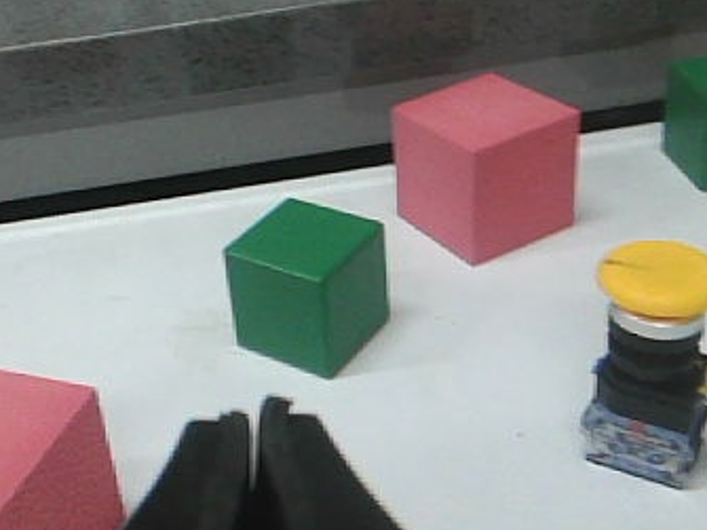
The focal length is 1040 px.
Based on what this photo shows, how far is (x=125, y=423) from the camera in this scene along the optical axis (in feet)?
1.310

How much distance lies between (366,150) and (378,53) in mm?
56

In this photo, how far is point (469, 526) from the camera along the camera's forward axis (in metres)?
0.351

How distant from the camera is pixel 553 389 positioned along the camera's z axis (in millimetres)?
404

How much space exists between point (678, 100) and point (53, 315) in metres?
0.312

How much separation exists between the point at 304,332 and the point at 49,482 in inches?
5.08

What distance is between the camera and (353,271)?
407 millimetres

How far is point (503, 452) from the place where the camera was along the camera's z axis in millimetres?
377

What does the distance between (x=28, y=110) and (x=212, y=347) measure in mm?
159

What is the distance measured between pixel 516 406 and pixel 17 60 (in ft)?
0.905

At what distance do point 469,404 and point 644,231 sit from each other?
0.140 m

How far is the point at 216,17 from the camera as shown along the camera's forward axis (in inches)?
19.24

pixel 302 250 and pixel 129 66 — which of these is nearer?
pixel 302 250

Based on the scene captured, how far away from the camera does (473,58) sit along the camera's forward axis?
1.726 feet

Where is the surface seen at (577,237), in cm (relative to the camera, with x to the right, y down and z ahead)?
(10.1, -1.3, 48.5)

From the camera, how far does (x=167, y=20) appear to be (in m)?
0.490

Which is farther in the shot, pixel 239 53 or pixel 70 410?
pixel 239 53

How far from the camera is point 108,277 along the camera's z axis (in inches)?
18.94

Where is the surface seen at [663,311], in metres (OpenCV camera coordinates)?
(0.093, 0.014, 0.326)

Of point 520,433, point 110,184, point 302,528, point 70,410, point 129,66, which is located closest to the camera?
point 302,528

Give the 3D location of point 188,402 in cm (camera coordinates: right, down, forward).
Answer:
(-6.5, 5.4, 40.8)

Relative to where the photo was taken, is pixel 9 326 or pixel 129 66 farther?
pixel 129 66

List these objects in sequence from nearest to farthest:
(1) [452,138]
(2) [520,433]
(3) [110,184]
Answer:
(2) [520,433]
(1) [452,138]
(3) [110,184]
